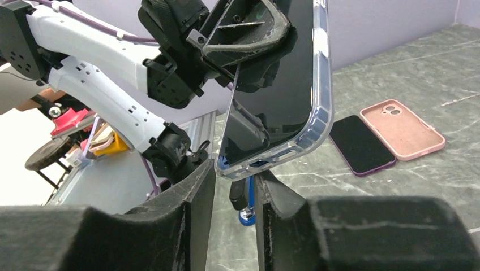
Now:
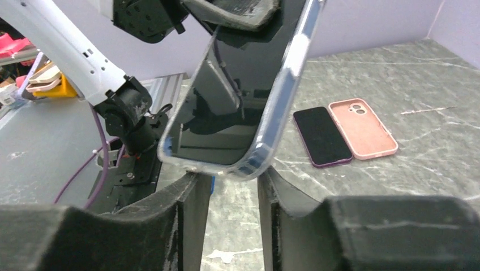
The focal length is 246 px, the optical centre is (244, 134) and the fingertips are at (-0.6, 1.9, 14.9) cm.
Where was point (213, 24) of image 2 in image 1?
[233, 66]
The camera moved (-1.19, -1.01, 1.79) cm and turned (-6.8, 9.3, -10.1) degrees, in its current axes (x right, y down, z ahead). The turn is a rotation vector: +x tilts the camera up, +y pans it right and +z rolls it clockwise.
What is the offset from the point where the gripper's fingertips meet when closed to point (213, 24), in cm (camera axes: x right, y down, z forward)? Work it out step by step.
Match in image 1: (233, 66)
Lens distortion: small
Without the rotation = (233, 66) rotated by (6.8, -9.3, 10.1) degrees = (207, 27)
Disparity in x = 207 - 213 = -6 px, too small to triangulate
Estimated depth ≈ 16.1 cm
Right of the camera = (x - centre x) · depth / focal length = (213 - 244) · 16.1 / 246 = -2.0 cm
Down from the camera = (y - centre y) · depth / focal length = (24 - 134) · 16.1 / 246 = -7.2 cm
From the fingertips = (right, down, depth) - fingertips = (-2.0, -7.2, 16.1) - (-0.6, 1.9, 14.9) = (-1.4, -9.1, 1.2) cm
Between the fingers? no
